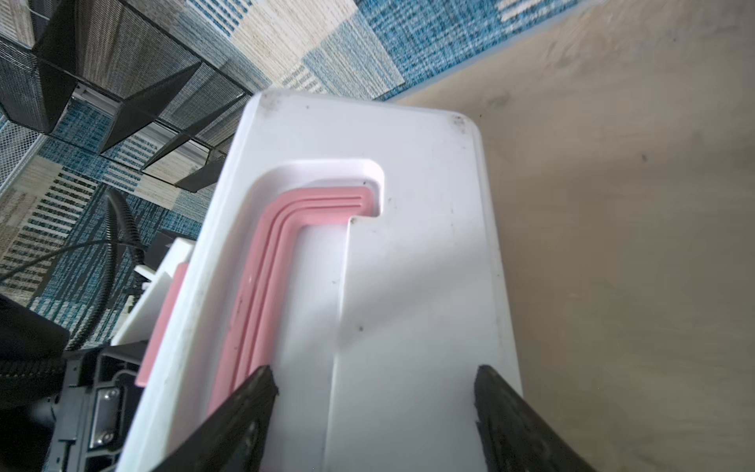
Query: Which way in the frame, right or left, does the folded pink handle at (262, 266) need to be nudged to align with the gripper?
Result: right
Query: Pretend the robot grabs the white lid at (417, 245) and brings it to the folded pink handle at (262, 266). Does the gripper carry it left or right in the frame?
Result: left
